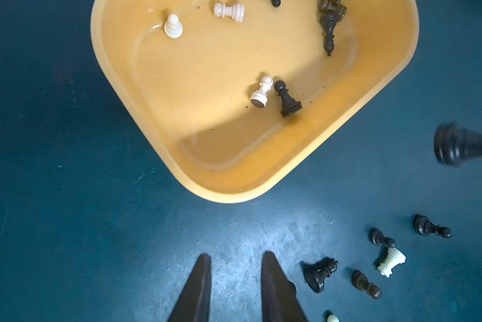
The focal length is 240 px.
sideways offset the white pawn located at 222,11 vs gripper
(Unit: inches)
0.5 inches to the left
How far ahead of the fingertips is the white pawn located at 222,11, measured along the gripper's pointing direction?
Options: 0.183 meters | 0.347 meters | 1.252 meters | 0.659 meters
0.183 meters
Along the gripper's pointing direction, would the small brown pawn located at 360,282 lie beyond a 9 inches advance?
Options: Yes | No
No
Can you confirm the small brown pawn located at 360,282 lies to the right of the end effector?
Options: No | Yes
Yes
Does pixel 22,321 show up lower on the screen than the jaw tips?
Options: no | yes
yes
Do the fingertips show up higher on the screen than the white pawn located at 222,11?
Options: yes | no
no
